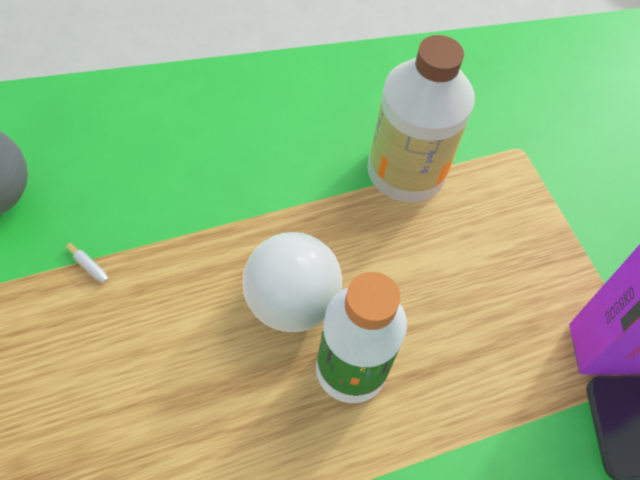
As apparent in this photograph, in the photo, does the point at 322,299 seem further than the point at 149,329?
No

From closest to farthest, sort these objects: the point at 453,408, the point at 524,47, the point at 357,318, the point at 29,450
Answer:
1. the point at 357,318
2. the point at 29,450
3. the point at 453,408
4. the point at 524,47

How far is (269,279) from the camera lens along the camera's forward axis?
18.47 inches

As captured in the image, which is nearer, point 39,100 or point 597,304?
point 597,304

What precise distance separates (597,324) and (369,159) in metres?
0.21

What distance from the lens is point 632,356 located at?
0.49 m

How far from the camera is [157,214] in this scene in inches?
21.96

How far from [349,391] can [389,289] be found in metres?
0.10

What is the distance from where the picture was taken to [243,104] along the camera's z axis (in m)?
0.62

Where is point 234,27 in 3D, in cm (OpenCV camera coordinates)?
(-19.3, -48.0, 168.1)

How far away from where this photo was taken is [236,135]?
60.1 cm

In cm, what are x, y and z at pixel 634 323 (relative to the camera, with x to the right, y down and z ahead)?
(18.7, 5.0, 44.2)

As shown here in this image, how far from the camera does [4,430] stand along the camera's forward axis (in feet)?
1.54

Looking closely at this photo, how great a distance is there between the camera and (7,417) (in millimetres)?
474

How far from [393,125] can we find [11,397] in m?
0.31

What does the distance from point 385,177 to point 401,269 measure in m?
0.07

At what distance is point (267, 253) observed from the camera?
1.566ft
